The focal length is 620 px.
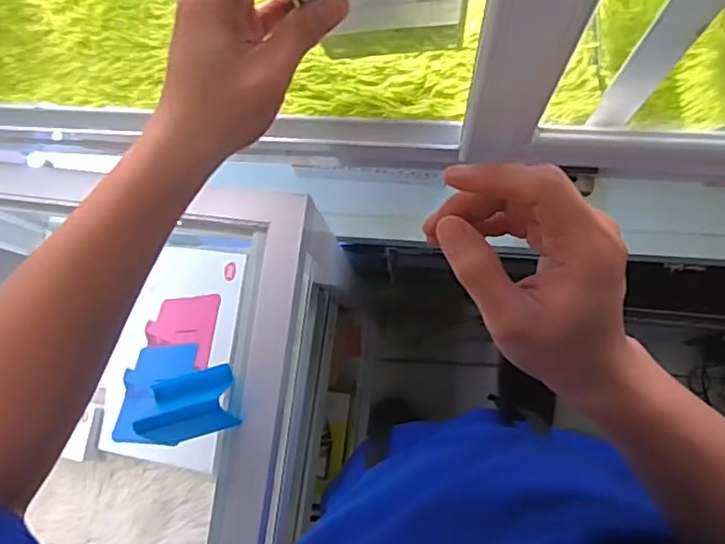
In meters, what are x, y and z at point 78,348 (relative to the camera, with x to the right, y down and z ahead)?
(-0.165, 0.044, 0.352)

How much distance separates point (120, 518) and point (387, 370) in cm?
85.4

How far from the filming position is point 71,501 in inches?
27.03

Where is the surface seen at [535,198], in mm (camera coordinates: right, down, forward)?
(79, -34, 286)

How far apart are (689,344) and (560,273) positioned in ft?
4.150

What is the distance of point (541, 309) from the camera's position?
0.301 m

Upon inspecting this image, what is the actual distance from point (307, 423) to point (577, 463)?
504 mm

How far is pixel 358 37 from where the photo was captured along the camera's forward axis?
0.453 m

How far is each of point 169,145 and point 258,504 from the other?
24.6 cm

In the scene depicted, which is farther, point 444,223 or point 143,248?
point 143,248

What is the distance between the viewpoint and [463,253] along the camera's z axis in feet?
0.994

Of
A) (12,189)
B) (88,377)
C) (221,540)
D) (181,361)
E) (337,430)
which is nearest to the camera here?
(88,377)

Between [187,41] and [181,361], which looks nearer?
[187,41]

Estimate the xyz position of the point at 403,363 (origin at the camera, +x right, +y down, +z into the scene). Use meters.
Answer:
(0.096, 0.216, 1.459)

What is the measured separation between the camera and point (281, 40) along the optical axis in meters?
0.333

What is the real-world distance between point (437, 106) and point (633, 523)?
29.7 cm

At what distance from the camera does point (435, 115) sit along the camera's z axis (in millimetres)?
447

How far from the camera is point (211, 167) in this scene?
0.349 metres

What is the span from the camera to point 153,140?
1.086 feet

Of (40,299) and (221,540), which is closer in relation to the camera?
(40,299)

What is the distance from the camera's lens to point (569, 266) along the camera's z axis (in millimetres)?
290

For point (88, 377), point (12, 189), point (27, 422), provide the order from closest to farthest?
1. point (27, 422)
2. point (88, 377)
3. point (12, 189)

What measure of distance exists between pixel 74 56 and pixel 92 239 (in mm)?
236
